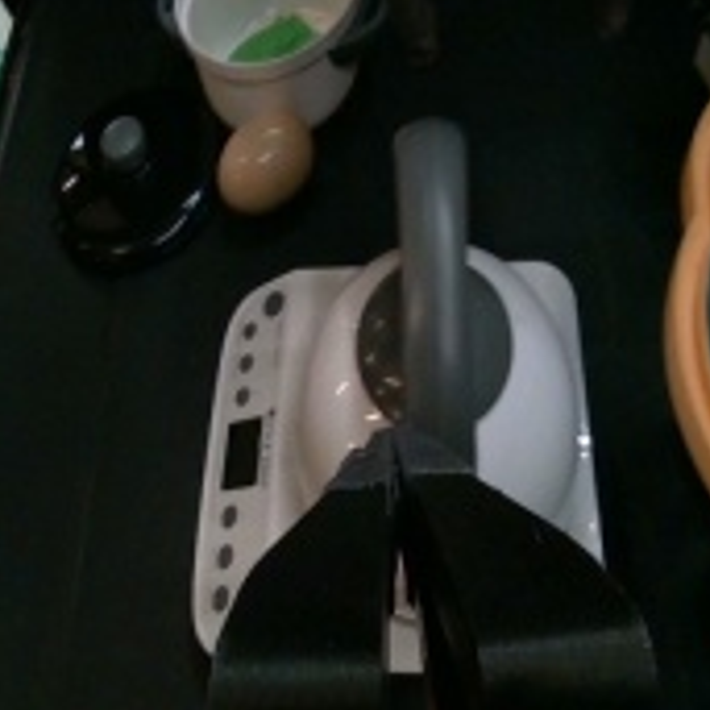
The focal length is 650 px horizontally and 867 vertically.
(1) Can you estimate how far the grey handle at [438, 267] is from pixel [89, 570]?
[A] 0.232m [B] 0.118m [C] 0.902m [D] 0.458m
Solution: [A] 0.232m
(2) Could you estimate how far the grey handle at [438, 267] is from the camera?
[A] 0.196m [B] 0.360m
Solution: [A] 0.196m
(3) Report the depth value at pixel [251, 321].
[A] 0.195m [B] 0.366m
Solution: [B] 0.366m
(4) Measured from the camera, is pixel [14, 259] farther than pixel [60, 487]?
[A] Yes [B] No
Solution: [A] Yes
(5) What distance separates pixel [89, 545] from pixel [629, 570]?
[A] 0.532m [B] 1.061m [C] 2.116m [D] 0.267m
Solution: [D] 0.267m
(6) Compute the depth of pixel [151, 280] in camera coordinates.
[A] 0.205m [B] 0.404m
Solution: [B] 0.404m
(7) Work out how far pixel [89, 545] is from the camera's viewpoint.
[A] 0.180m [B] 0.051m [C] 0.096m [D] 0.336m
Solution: [D] 0.336m
